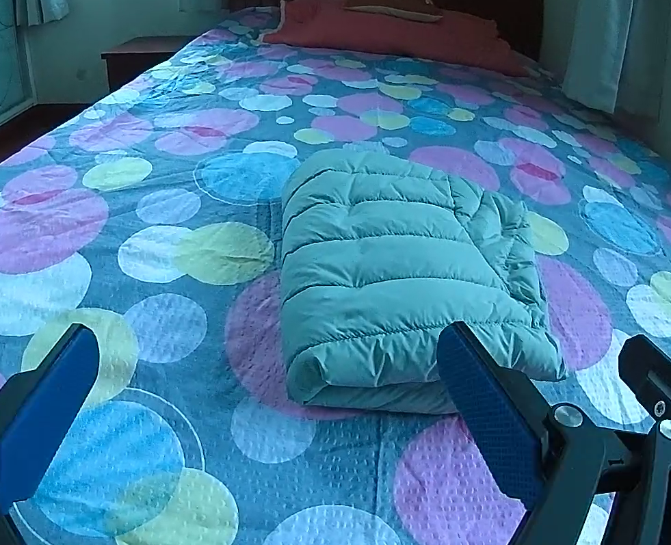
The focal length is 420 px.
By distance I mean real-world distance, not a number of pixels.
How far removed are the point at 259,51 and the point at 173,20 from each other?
0.943 meters

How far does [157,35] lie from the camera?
1728 millimetres

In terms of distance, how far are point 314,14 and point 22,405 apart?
5.617ft

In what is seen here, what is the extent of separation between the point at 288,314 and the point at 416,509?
0.560ft

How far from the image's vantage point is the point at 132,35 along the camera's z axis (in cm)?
172.7

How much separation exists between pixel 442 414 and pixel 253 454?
0.151m

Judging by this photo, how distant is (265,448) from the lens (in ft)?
0.920

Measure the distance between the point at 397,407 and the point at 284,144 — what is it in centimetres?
47.8

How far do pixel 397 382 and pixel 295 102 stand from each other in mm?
703

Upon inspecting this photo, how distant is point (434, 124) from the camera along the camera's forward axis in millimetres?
784

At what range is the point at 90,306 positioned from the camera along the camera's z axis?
1.110ft

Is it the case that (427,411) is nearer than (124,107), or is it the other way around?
(427,411)

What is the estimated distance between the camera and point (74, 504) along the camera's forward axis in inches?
8.17

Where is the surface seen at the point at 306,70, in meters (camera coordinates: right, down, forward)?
(-0.067, -0.533, 1.030)

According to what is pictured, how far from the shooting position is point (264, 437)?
28.6cm

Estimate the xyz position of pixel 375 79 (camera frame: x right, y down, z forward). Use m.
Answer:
(0.115, -0.493, 1.012)

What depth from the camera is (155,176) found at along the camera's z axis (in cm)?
52.0

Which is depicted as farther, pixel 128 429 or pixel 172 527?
pixel 128 429

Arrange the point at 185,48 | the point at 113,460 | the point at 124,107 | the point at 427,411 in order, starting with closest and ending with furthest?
the point at 113,460 → the point at 427,411 → the point at 124,107 → the point at 185,48

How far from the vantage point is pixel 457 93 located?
0.999 m

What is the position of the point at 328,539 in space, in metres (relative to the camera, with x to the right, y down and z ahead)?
(0.003, 0.170, 0.228)

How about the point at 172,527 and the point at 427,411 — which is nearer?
the point at 172,527

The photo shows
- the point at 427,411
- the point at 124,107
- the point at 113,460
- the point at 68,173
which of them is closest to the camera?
the point at 113,460
